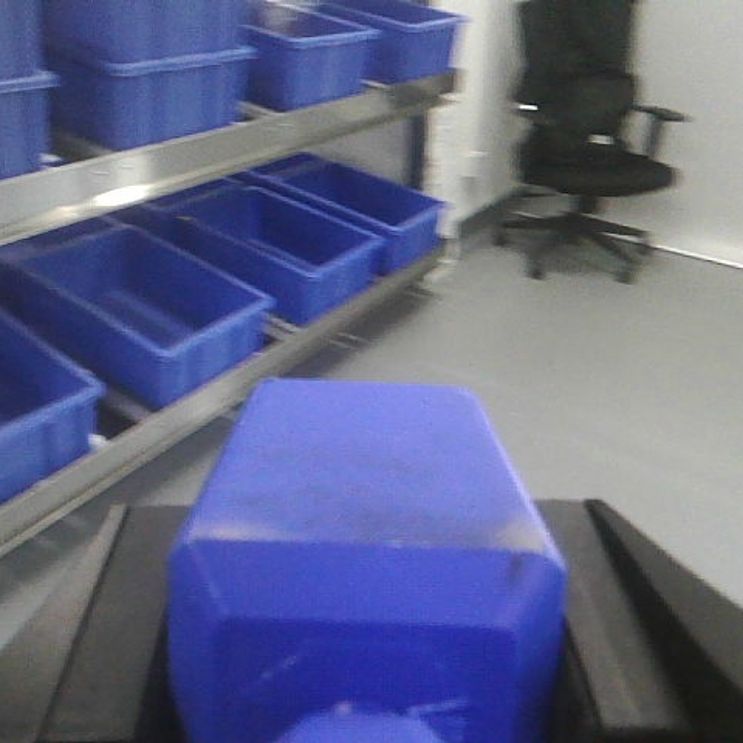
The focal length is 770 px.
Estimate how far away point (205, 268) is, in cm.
162.7
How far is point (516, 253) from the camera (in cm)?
297.3
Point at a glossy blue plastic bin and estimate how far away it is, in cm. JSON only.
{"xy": [366, 565], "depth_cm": 7.5}
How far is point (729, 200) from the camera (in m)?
2.93
